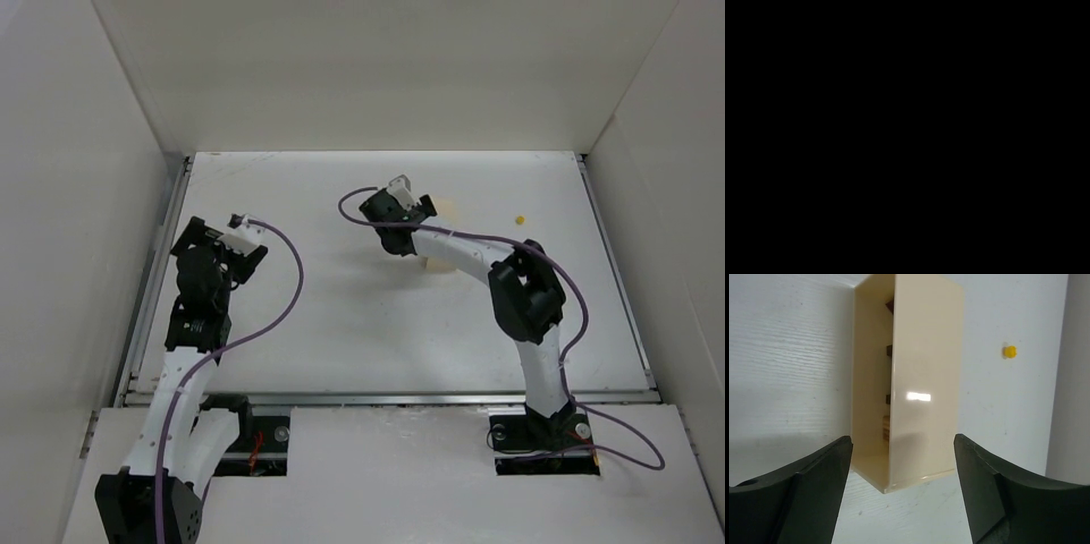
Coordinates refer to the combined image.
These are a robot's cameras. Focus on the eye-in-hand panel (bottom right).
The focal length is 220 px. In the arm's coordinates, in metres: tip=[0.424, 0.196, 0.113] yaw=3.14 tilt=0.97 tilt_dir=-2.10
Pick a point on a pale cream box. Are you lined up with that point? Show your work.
Pale cream box: pixel (923, 381)
Going straight down, the gripper lands at: (894, 437)
Gap right in the image ≈ 0.026 m
Gap up in the image ≈ 0.039 m
Image right, in the arm's axes = (cos(yaw), sin(yaw)) = (cos(3.14), sin(3.14)) = (-1.000, 0.002)
Image up, in the arm's axes = (-sin(yaw), cos(yaw)) = (-0.002, -1.000)
Move = gap right × image right + gap up × image up = 0.026 × (-1.000, 0.002) + 0.039 × (-0.002, -1.000) = (-0.026, -0.039) m
New position = tip + move = (0.424, 0.196) + (-0.026, -0.039) = (0.398, 0.157) m
Distance to move = √((-0.026)² + (-0.039)²) = 0.047 m
Lined up (within 0.02 m)? 0.047 ≥ 0.02, so no
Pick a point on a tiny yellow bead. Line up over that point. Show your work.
Tiny yellow bead: pixel (1009, 350)
Going straight down, the gripper lands at: (894, 437)
Gap right in the image ≈ 0.252 m
Gap up in the image ≈ 0.094 m
Image right, in the arm's axes = (cos(yaw), sin(yaw)) = (cos(3.14), sin(3.14)) = (-1.000, 0.002)
Image up, in the arm's axes = (-sin(yaw), cos(yaw)) = (-0.002, -1.000)
Move = gap right × image right + gap up × image up = 0.252 × (-1.000, 0.002) + 0.094 × (-0.002, -1.000) = (-0.252, -0.093) m
New position = tip + move = (0.424, 0.196) + (-0.252, -0.093) = (0.172, 0.103) m
Distance to move = √((-0.252)² + (-0.093)²) = 0.269 m
Lined up before moving (within 0.02 m)? 0.269 ≥ 0.02, so no
